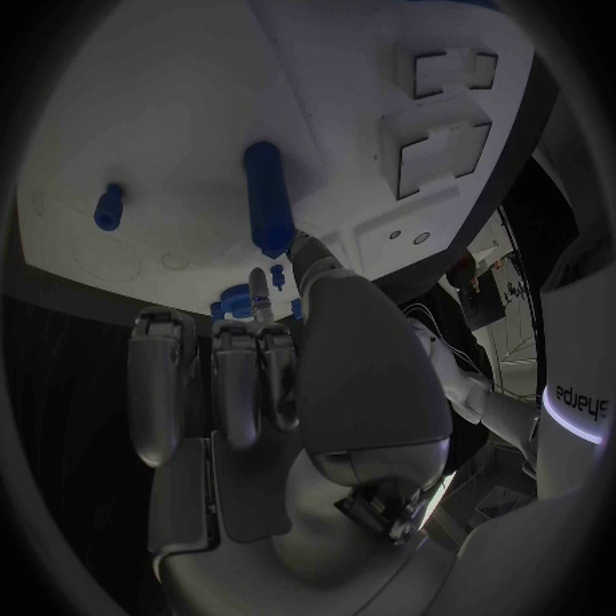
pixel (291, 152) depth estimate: 7.0 cm.
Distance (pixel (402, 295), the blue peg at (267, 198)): 55.1 cm.
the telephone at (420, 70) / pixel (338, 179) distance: Telephone not visible.
